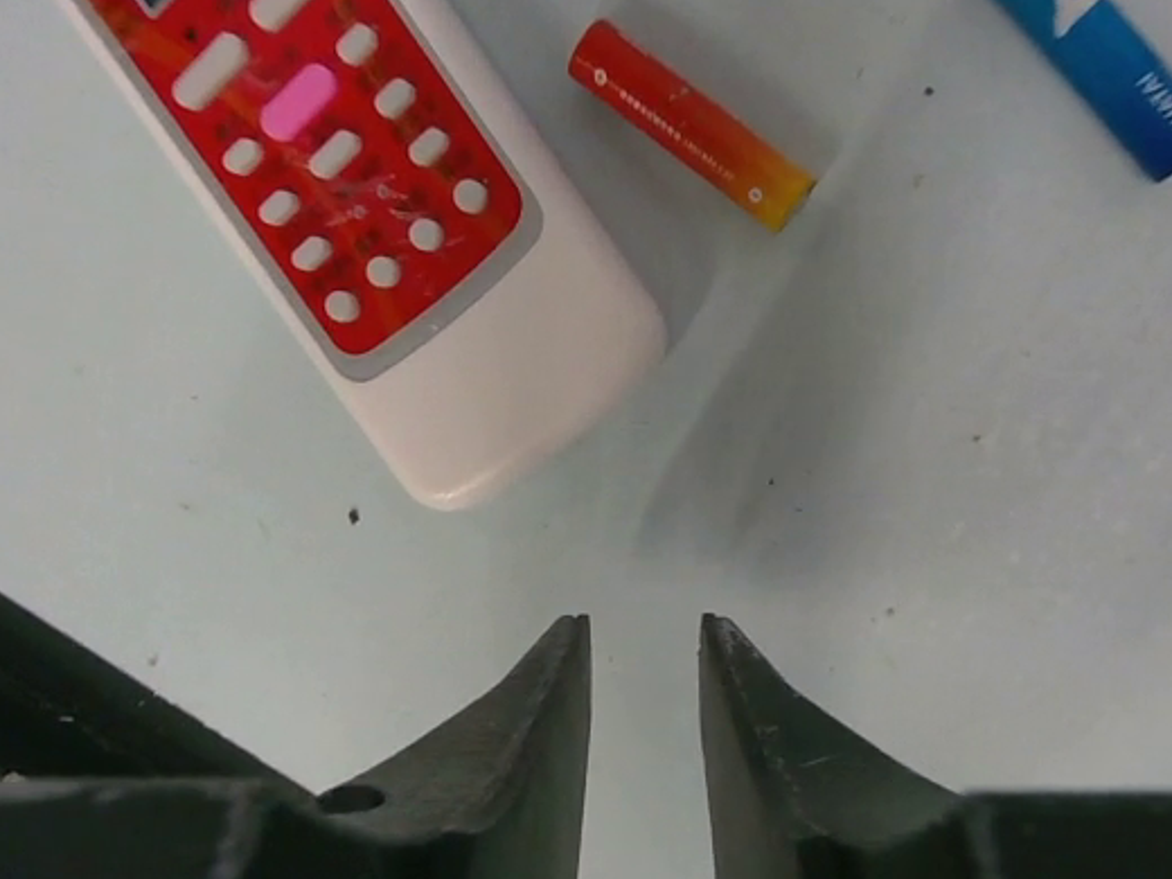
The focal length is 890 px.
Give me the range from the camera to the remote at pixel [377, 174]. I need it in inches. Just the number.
5.5
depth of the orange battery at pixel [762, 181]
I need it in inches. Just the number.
5.4
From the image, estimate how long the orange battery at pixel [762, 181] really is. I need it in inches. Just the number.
1.7
